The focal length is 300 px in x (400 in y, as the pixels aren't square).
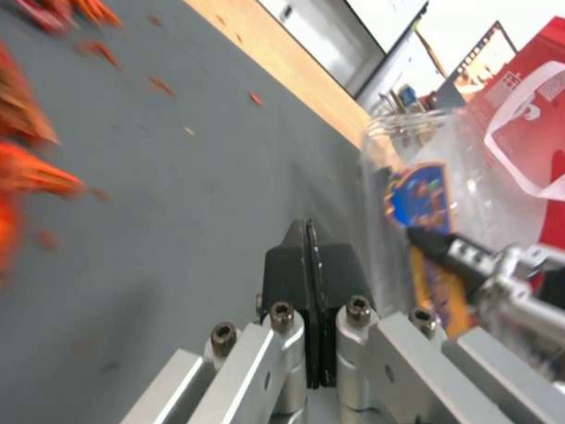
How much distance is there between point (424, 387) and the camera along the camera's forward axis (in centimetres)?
6.2

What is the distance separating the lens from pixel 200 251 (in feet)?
0.615

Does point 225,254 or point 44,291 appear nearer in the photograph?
point 44,291

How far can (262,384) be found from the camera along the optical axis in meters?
0.073

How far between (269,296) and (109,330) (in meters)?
0.081

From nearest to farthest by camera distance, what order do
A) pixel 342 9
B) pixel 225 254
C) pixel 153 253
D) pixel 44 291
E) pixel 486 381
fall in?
1. pixel 486 381
2. pixel 44 291
3. pixel 153 253
4. pixel 225 254
5. pixel 342 9

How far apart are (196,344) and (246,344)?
9.0cm

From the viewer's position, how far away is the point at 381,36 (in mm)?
3075

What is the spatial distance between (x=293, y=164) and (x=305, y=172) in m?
0.019

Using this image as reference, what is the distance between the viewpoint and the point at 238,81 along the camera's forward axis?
346mm

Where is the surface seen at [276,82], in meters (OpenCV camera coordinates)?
(-0.009, -0.140, 0.432)

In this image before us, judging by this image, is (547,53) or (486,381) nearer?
(486,381)

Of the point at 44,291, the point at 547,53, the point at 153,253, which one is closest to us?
the point at 44,291

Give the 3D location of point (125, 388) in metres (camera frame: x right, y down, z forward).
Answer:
(-0.066, 0.056, 0.124)

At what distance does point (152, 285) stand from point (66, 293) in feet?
0.125

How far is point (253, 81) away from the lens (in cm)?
37.7

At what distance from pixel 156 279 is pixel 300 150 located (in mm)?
248

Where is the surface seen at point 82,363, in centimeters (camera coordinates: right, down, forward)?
(-8.0, 4.6, 11.8)

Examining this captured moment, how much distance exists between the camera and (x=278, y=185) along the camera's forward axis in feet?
0.961

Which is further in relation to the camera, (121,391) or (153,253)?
(153,253)

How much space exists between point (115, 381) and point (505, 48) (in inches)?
68.93

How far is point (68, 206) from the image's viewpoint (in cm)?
14.3

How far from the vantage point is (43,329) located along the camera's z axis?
114 millimetres
